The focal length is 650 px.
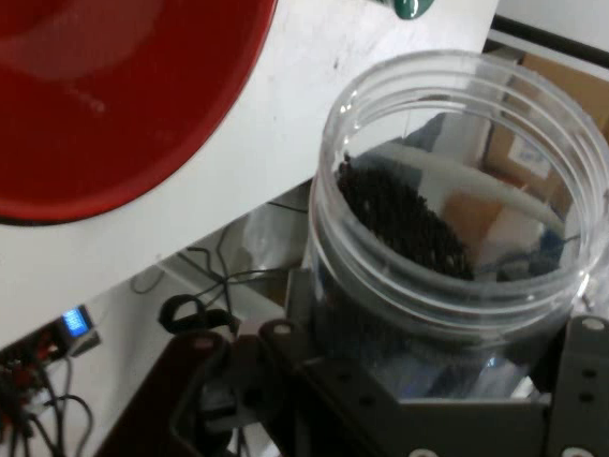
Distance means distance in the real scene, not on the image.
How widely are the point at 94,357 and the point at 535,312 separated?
1259 mm

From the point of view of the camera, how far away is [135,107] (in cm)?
24.5

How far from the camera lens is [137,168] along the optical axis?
230 millimetres

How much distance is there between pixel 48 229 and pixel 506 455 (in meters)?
0.234

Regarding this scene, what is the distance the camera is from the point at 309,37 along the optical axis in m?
0.394

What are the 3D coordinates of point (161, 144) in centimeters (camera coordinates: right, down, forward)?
(-5.3, -3.1, 24.0)

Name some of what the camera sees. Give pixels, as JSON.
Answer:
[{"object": "jar", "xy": [458, 244]}]

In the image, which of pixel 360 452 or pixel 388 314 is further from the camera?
pixel 388 314

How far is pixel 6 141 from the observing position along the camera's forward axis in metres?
0.204

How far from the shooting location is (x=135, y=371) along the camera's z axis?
4.726 feet

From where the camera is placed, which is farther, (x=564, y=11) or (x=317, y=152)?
(x=564, y=11)

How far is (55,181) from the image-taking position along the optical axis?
0.206m

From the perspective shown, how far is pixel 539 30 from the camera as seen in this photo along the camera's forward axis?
2.531 feet

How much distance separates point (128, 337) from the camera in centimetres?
134.9

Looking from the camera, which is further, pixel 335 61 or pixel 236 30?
pixel 335 61

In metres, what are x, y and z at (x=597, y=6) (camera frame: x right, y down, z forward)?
(0.332, -0.252, 0.737)

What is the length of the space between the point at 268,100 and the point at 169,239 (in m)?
0.102
